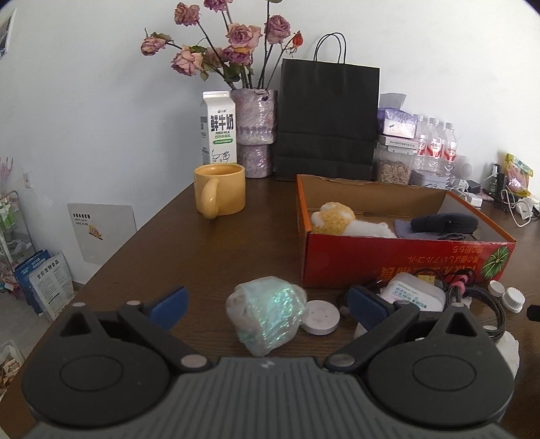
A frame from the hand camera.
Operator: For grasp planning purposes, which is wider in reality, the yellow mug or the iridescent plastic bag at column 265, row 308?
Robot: the yellow mug
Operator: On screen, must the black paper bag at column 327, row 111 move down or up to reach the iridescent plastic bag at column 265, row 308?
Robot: down
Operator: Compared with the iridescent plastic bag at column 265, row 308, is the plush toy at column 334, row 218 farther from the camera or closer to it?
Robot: farther
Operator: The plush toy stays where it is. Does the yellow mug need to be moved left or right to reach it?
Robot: right
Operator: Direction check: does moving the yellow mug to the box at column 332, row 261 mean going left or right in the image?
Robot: right
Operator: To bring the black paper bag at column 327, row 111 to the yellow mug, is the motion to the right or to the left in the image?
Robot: left
